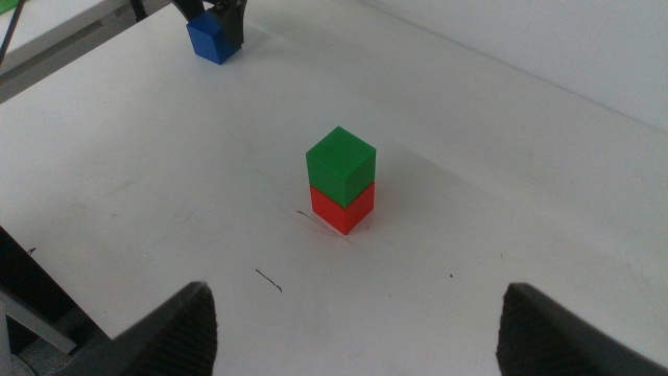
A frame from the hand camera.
The separation between the fingertips and the bright green cube @ (341,156) measures 33.8 cm.
For the fingertips to be even with the small matte red cube @ (344,218), the arm must advance 35.7 cm.
